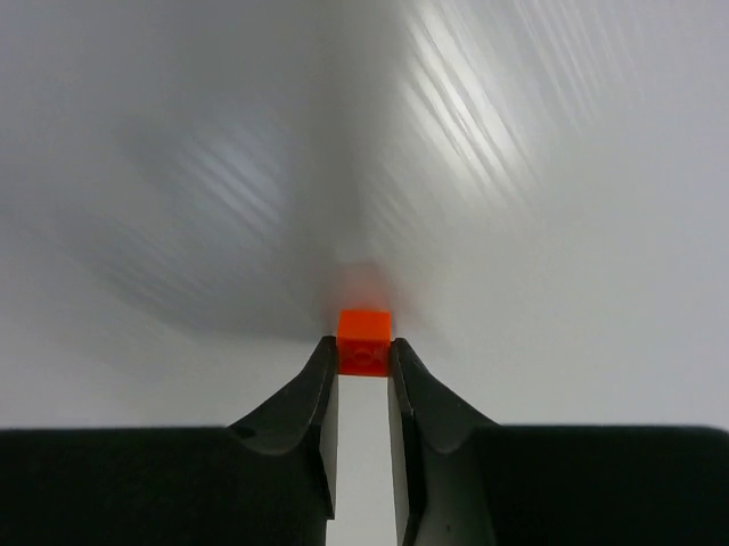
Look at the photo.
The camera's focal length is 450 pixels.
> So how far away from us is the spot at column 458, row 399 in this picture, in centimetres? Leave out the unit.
9
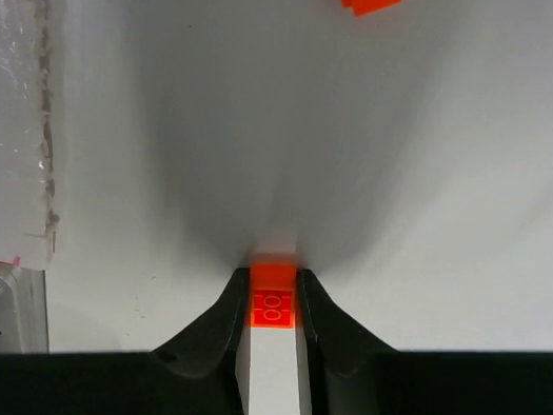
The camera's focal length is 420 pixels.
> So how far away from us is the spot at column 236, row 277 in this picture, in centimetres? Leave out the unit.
13
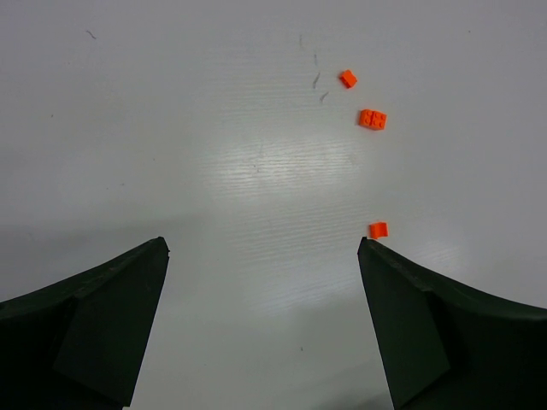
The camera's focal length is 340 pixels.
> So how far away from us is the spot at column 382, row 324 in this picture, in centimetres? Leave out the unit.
12
